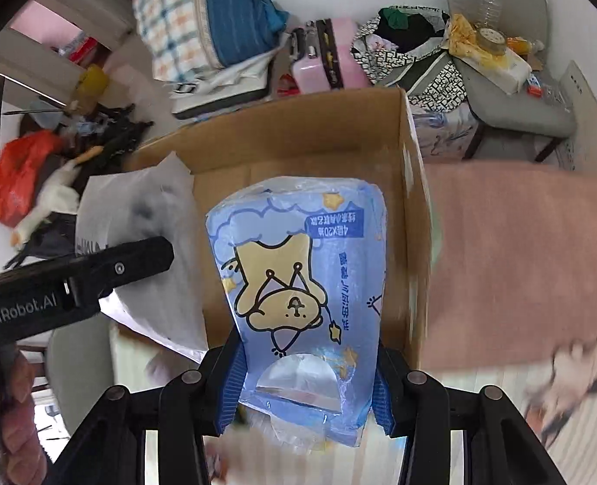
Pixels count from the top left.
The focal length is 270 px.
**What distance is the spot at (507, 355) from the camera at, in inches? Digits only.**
9.3

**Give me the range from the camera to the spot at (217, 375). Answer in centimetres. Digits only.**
7.9

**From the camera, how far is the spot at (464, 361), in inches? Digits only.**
10.1

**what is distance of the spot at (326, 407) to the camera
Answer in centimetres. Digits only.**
9.0

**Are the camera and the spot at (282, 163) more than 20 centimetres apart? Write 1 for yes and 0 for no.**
1

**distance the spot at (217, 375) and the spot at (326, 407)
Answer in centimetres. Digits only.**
4.4

